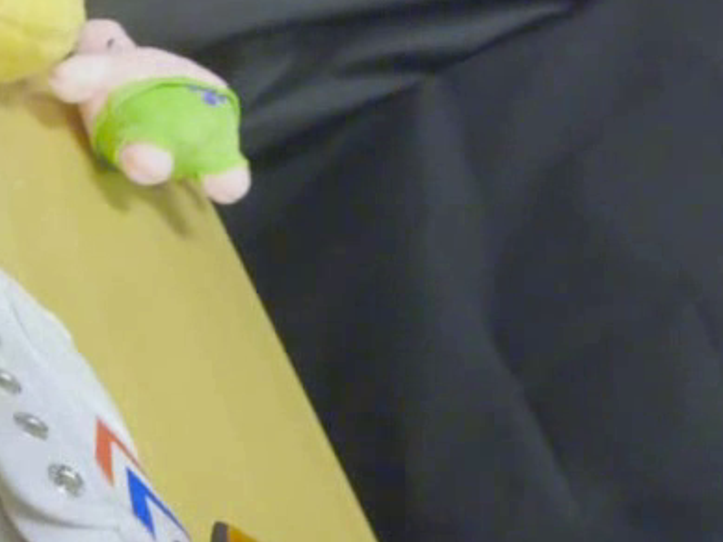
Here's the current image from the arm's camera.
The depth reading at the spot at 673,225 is eight hundred ninety-nine millimetres.
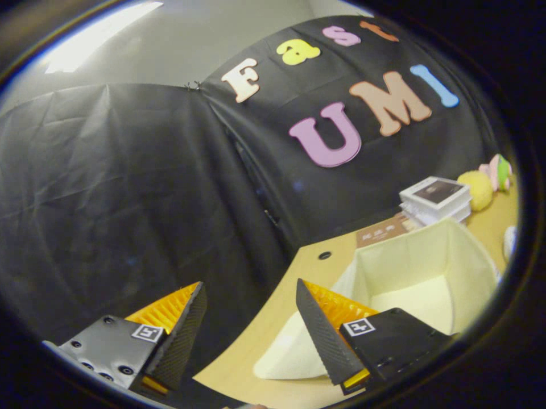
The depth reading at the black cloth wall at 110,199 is four hundred ninety-six millimetres.
